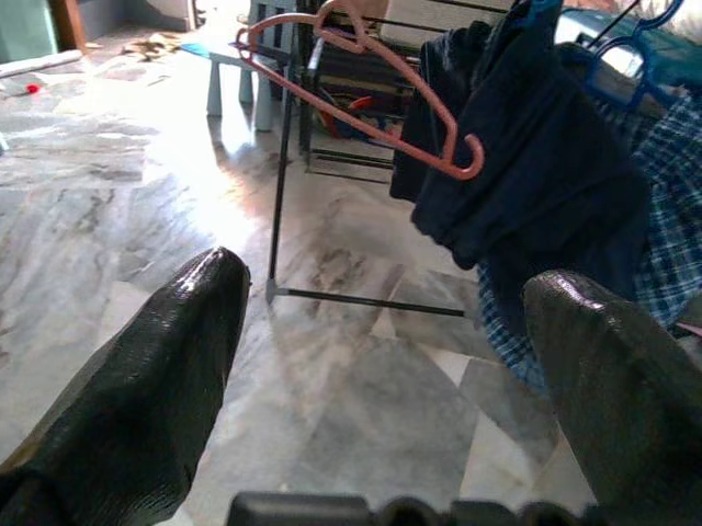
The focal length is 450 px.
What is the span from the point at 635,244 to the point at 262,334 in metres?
0.788

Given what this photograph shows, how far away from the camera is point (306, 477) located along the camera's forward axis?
806 millimetres

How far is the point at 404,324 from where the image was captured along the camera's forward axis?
1.122m

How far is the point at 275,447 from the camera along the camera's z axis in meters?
0.838

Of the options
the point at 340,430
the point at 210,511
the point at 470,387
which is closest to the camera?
the point at 210,511

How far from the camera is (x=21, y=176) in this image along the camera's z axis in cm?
136.6

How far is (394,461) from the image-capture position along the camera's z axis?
850 mm

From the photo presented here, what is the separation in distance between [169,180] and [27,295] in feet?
1.891

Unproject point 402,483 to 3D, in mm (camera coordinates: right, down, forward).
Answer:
(95, 411, 821)

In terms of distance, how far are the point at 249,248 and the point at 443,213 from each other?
847 mm

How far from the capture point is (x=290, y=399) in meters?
0.920

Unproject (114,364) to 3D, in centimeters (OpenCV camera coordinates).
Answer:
(-3.2, 1.4, 6.1)

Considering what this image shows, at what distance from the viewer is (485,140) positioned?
0.454m

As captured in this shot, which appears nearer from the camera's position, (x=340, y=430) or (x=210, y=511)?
(x=210, y=511)

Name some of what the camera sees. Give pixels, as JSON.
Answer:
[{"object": "pink hanger", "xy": [373, 99]}]

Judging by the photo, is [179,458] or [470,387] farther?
[470,387]

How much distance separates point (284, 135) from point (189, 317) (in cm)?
97.3

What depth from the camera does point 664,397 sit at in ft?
0.203
